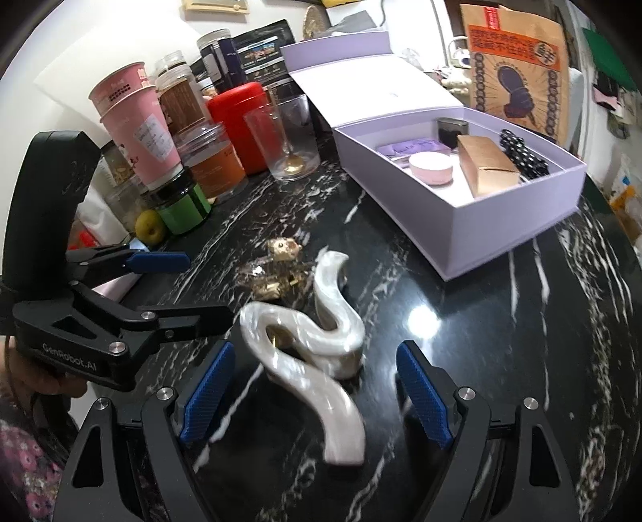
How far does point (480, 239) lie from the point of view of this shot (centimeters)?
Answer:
roughly 13.6 cm
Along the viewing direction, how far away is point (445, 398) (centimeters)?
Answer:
roughly 7.1 cm
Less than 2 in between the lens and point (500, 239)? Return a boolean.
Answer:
false
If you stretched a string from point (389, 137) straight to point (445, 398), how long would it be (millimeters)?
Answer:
roughly 320 mm
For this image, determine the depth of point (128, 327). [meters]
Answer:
roughly 0.081 m
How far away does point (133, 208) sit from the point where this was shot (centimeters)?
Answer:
roughly 31.7 cm
